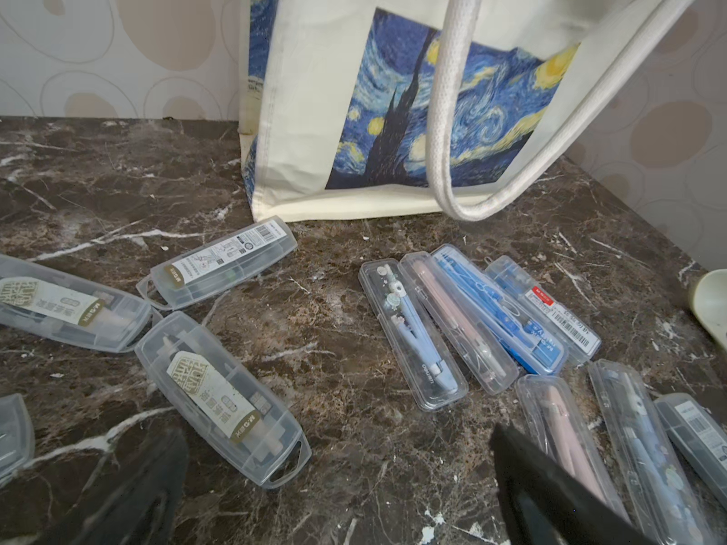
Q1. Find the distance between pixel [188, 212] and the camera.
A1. Close to 302 mm.

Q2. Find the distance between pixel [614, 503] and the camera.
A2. Close to 241 mm.

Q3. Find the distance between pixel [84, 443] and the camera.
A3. Close to 174 mm.

